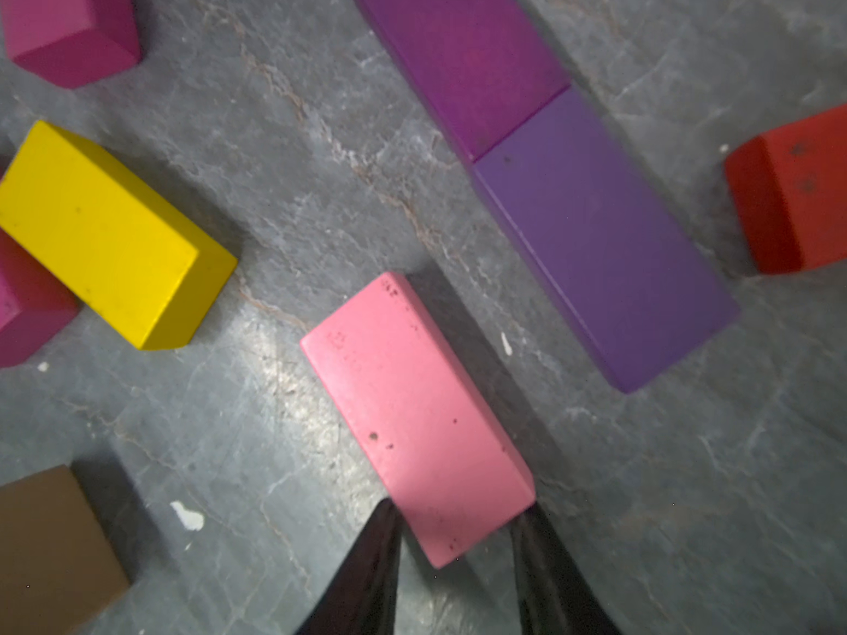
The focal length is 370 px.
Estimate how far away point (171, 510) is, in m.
0.11
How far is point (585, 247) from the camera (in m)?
0.08
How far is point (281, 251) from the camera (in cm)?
10.6
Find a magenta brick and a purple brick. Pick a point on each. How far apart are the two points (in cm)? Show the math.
Magenta brick: at (68, 21), depth: about 9.9 cm
Purple brick: at (636, 292), depth: about 8.0 cm
Difference across the image: about 15.9 cm
Depth difference = 9.9 - 8.0 = 1.9 cm
Total distance = sqrt(difference across the image^2 + depth difference^2) = sqrt(15.9^2 + 1.9^2) = 16.0 cm
